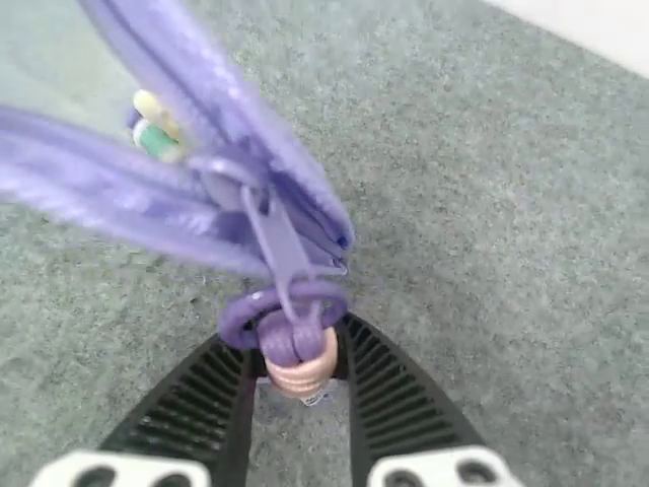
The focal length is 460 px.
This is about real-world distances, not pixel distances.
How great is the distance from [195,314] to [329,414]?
0.290 ft

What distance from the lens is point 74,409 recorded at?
219mm

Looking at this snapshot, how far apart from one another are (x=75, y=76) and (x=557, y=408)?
373mm

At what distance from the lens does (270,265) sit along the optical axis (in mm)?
103

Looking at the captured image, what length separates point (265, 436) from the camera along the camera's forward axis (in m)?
0.22

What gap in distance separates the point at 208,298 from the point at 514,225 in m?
0.19

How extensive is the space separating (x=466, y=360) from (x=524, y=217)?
10.6cm

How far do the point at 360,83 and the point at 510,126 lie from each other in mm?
114

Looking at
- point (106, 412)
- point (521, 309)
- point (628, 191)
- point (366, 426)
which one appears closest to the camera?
point (366, 426)

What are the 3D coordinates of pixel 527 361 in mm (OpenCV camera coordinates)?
(103, 63, 245)

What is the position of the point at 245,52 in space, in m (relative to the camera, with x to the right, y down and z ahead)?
(-0.068, -0.148, 0.353)

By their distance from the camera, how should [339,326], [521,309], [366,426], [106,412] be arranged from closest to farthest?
[366,426]
[339,326]
[106,412]
[521,309]

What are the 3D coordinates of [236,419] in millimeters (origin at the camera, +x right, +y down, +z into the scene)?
(-19, 34, 90)

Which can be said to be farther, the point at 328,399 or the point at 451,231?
the point at 451,231

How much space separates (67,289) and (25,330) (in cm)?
2.8

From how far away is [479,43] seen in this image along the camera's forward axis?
1.229 feet

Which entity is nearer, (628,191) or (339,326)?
(339,326)

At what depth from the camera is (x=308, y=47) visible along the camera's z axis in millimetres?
361

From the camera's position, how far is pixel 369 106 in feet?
1.09

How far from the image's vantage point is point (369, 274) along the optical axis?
10.43 inches

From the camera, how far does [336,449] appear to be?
21.7 centimetres

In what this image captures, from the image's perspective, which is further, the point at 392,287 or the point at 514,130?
the point at 514,130

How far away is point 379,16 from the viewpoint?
1.261 ft
